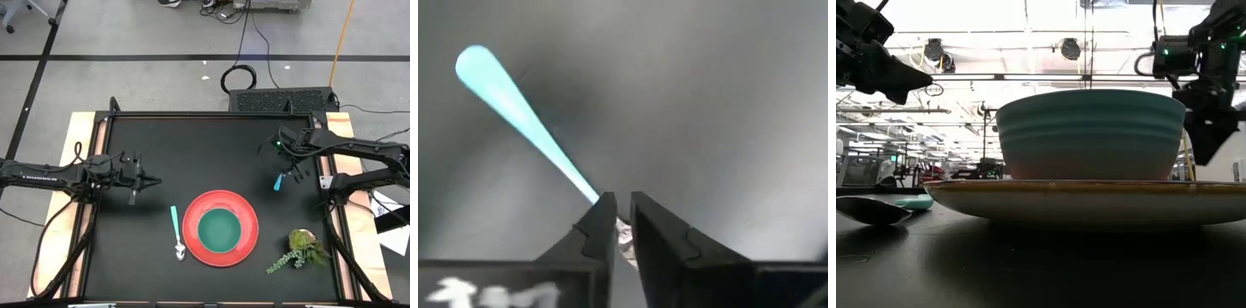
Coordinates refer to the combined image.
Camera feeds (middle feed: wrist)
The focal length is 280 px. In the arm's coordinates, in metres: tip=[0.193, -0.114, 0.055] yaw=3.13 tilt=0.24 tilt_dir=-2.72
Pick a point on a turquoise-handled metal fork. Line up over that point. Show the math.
Turquoise-handled metal fork: pixel (520, 115)
Going straight down, the gripper lands at: (591, 159)
Error right in the image ≈ -0.039 m
Error up in the image ≈ 0.029 m
Image right, in the arm's axes = (cos(yaw), sin(yaw)) = (cos(3.13), sin(3.13)) = (-1.000, 0.012)
Image up, in the arm's axes = (-sin(yaw), cos(yaw)) = (-0.012, -1.000)
Move = error right · image right + error up · image up = -0.039 · (-1.000, 0.012) + 0.029 · (-0.012, -1.000) = (0.039, -0.029) m
Target = tip + move = (0.193, -0.114) + (0.039, -0.029) = (0.232, -0.143) m
Distance to move = √(0.039² + (-0.029)²) = 0.049 m
Already lined up (within 0.02 m)? 0.049 ≥ 0.02, so no
